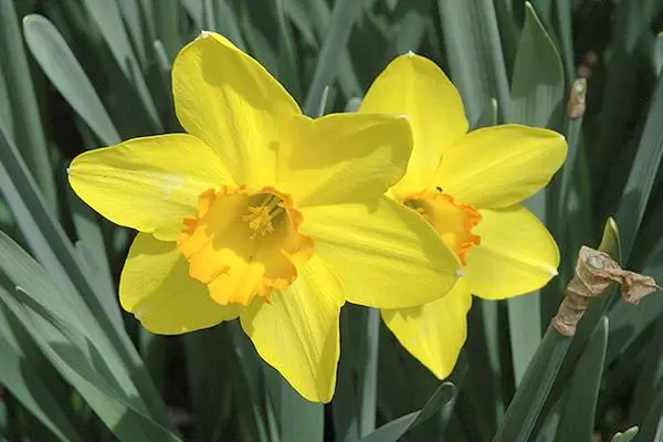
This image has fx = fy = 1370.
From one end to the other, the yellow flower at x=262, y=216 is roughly 9.2 cm.
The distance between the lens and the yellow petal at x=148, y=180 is 33.2 cm.
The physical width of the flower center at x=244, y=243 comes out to 3.4 cm.
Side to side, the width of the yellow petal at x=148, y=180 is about 2.4 cm.
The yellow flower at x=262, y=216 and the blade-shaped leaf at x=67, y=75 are 7.7 cm apart.
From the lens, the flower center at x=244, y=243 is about 36.2 cm away.
